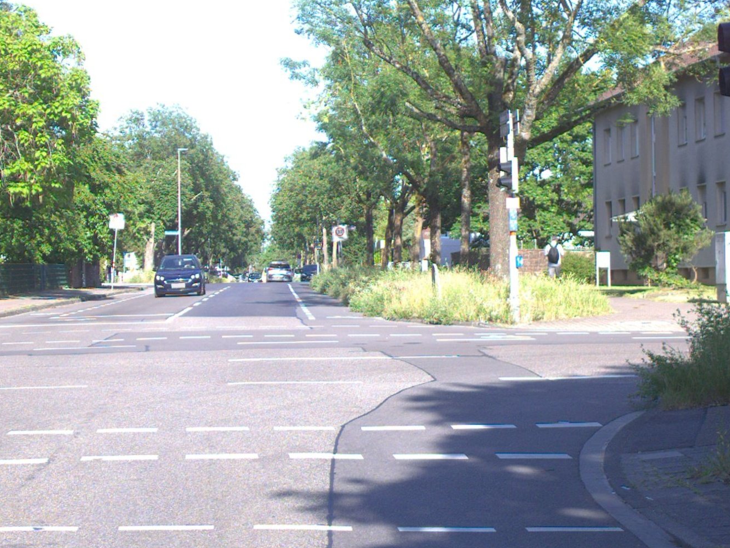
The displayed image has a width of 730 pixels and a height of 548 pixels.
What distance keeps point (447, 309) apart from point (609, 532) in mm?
25666

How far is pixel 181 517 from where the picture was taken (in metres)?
10.5

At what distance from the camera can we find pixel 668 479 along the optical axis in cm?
1196

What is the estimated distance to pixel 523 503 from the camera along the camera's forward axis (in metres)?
11.2

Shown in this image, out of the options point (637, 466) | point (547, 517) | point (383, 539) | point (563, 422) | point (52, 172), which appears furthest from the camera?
point (52, 172)

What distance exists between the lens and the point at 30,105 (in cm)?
5523

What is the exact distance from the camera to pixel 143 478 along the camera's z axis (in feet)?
39.6

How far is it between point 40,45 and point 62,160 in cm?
331

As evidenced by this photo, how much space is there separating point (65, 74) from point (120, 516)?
44183mm

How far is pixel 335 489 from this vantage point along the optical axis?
38.1ft

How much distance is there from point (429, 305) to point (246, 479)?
24999 mm

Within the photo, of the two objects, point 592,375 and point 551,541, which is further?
point 592,375

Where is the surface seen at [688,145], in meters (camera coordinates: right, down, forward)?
(10.87, -4.28, 64.03)

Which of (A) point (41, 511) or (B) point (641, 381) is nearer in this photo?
(A) point (41, 511)

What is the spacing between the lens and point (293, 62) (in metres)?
58.6

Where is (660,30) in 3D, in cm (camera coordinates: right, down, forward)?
(560, -458, 3616)

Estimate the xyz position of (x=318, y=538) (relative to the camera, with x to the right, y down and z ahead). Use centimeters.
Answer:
(-24, 135, 970)

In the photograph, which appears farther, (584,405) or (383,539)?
(584,405)

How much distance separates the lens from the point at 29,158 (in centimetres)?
5536

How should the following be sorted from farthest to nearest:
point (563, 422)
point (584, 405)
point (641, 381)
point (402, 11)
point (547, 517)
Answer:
1. point (402, 11)
2. point (641, 381)
3. point (584, 405)
4. point (563, 422)
5. point (547, 517)

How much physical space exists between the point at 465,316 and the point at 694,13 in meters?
9.24

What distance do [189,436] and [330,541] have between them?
5.19 meters

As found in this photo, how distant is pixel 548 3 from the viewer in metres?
37.0
